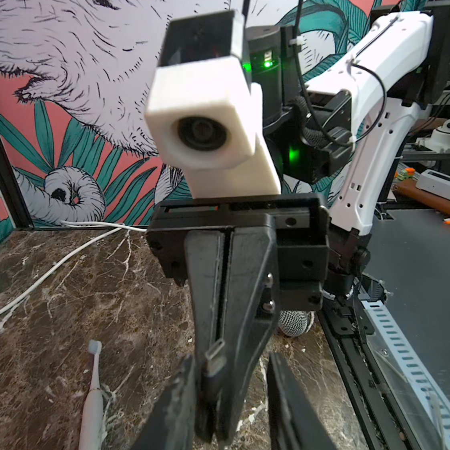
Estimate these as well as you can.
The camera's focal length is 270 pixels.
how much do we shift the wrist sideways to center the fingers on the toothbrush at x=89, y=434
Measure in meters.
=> 0.170 m left
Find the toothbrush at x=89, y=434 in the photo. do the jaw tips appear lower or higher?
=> higher
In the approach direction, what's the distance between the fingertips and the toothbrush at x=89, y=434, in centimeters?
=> 11.5 cm
